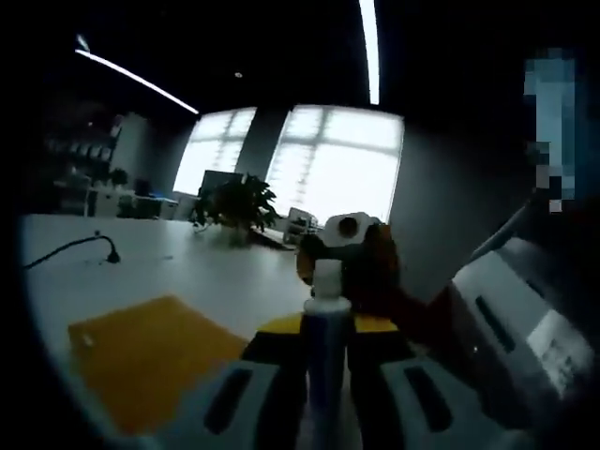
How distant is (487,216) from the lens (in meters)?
2.019

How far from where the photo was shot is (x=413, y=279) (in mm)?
2329

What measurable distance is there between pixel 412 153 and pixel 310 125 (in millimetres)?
1632

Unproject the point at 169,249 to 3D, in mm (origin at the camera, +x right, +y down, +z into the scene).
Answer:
(-514, 65, 528)

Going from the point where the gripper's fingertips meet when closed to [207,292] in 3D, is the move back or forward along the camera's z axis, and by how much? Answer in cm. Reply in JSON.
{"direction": "forward", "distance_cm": 24.3}

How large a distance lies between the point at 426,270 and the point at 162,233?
2695mm

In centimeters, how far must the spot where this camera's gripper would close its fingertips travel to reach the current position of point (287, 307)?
34.2

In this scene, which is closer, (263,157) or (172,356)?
(172,356)

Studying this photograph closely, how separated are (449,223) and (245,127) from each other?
373.3cm

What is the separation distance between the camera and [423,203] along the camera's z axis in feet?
7.713

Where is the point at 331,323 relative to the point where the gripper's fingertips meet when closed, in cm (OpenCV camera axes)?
(0.9, -0.2, -3.0)

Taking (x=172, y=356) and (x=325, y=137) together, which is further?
(x=325, y=137)

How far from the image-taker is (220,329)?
222 millimetres

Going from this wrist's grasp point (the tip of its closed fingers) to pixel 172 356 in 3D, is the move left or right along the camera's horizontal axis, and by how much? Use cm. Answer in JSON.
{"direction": "left", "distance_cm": 16.2}

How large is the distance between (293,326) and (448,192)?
2.840m

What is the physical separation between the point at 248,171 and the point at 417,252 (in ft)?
9.344

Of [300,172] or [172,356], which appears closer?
[172,356]

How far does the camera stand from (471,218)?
211.2 centimetres

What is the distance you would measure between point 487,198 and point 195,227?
333.4cm

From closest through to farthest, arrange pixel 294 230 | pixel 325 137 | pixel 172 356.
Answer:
pixel 172 356 < pixel 294 230 < pixel 325 137

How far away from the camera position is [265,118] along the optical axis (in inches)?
118.73

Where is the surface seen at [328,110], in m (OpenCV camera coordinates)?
(0.149, -1.974, 2.797)

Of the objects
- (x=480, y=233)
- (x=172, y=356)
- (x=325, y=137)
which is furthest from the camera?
(x=325, y=137)

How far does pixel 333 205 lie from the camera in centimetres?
272.3

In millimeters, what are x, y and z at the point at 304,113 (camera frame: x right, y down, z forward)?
(-258, -1967, 2900)

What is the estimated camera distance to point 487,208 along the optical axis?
2019 millimetres

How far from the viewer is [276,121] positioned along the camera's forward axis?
116.50 inches
